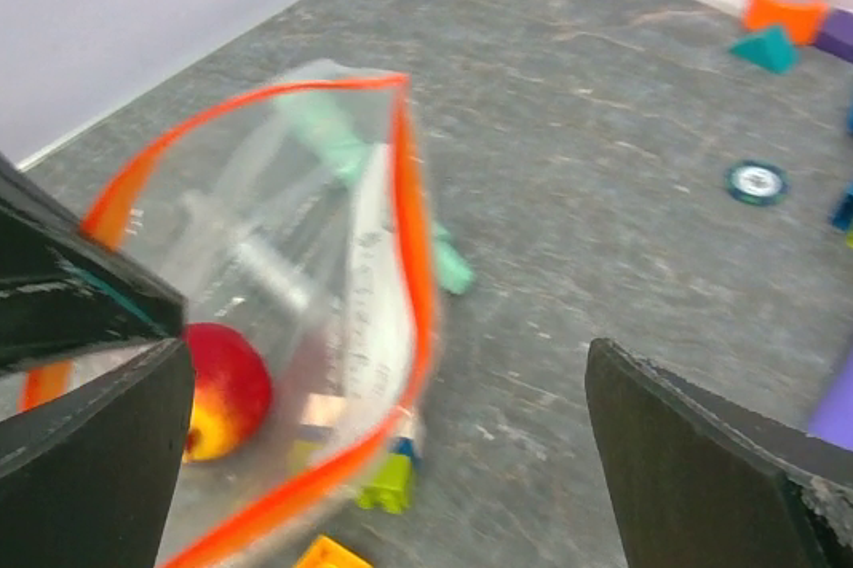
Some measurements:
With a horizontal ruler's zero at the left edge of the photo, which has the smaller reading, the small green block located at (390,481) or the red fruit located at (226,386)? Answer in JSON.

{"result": "the red fruit"}

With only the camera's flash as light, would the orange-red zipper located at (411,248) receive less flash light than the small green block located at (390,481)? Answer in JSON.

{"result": "no"}

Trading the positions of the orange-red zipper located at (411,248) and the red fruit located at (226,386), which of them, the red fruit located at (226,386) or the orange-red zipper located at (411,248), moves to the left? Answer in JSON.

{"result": "the orange-red zipper"}

